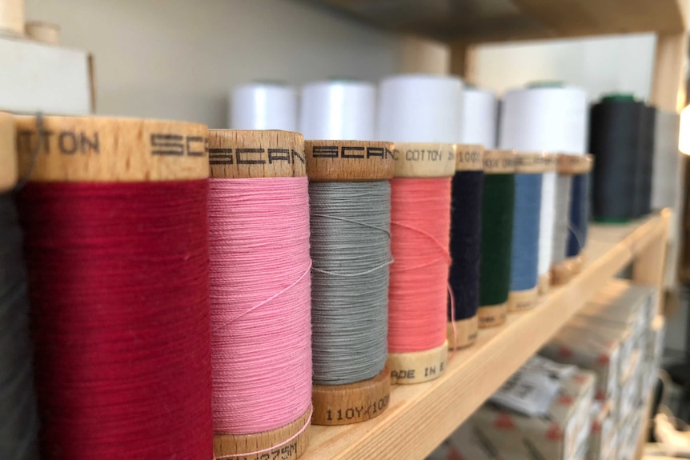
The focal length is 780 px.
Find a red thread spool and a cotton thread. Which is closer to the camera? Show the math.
Red thread spool: pixel (419, 261), depth ≈ 22.0 cm
Cotton thread: pixel (259, 302), depth ≈ 17.3 cm
Compare the depths: 17.3 < 22.0
Closer: cotton thread
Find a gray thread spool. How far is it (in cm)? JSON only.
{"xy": [349, 280], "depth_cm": 19.5}
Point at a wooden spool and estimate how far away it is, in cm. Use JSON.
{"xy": [350, 171], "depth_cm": 18.8}
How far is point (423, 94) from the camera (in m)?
0.35
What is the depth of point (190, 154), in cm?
15.2
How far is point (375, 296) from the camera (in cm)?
20.1
